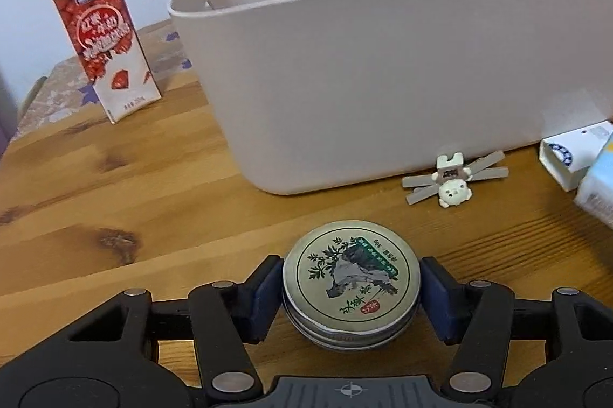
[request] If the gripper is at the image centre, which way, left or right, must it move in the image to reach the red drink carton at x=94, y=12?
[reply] Left.
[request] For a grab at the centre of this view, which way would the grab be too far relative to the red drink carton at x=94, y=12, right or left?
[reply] Right.
